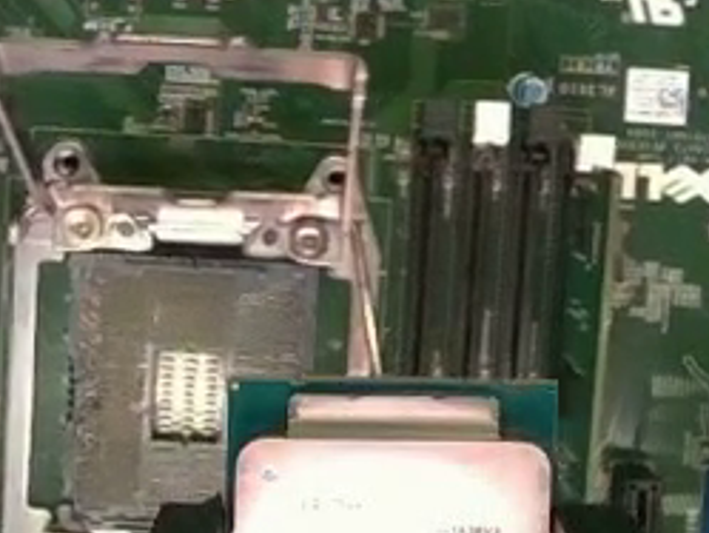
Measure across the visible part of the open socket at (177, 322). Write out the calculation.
Physical span ≈ 7.7 cm
Edge pixels: (9, 330), (373, 314)
Span in the image = √((373 − 9)² + (330 − 314)²) = 364 px
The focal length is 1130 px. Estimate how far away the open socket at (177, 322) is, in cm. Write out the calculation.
Depth = focal length × physical span / span in the image = 1130 × 7.7 / 364 = 23.9 cm
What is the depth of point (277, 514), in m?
0.145
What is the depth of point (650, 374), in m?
0.243
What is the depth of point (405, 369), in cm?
23.8
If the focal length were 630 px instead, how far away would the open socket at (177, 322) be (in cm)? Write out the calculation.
Depth = focal length × physical span / span in the image = 630 × 7.7 / 364 = 13.3 cm
